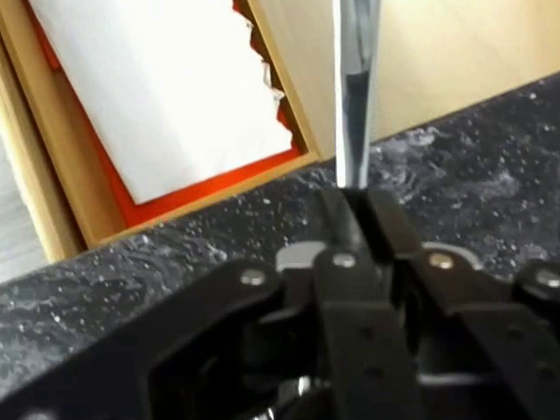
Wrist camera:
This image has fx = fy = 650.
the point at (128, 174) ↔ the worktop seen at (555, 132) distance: 263 mm
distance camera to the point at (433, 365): 127 mm
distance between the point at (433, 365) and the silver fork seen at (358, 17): 87 mm
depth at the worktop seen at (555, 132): 290 mm
